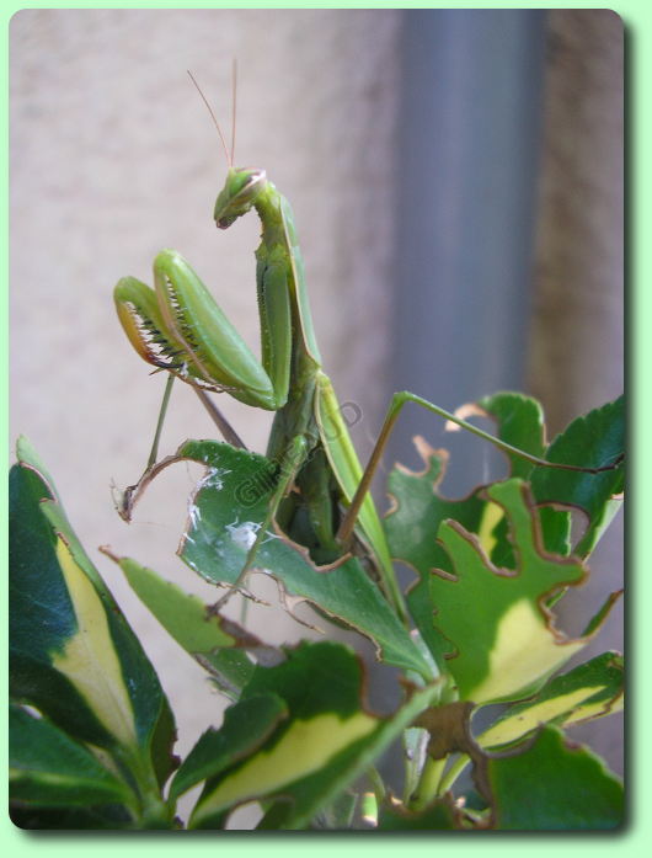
the praying mantis at pixel (273, 382) length ... 7 cm.
distance from camera to the praying mantis at pixel (273, 382) ... 14 cm.
